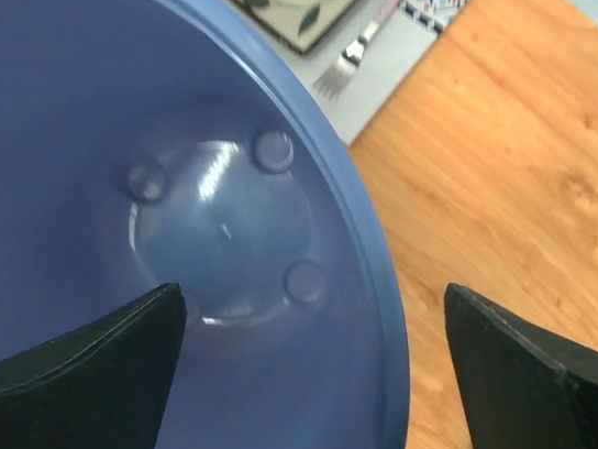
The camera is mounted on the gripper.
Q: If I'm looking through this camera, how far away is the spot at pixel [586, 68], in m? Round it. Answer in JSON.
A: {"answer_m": 0.49}
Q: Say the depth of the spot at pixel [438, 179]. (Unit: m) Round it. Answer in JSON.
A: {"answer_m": 0.49}
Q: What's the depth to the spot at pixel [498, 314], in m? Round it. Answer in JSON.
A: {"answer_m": 0.11}
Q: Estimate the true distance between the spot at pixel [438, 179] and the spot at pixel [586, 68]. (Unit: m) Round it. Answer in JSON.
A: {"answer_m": 0.20}
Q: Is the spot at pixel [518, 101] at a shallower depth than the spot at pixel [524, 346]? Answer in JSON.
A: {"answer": false}
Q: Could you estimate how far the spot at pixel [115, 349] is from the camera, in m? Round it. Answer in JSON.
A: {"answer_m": 0.10}
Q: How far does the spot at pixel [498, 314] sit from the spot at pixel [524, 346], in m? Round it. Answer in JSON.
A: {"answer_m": 0.02}
